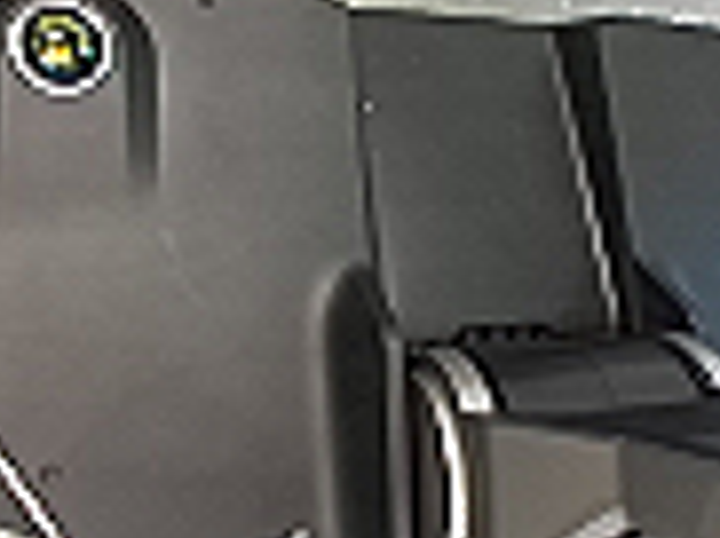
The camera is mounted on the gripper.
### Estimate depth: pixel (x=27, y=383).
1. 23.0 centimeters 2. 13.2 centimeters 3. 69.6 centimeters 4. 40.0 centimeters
4

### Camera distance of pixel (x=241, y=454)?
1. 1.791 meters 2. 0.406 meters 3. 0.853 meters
2

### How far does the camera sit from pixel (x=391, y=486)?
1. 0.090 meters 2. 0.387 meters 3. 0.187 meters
2

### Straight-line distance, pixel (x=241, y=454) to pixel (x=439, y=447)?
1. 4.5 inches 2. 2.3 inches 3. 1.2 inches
1

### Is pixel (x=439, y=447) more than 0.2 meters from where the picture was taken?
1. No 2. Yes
2

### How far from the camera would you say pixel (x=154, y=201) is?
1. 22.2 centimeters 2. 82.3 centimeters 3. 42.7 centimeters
3

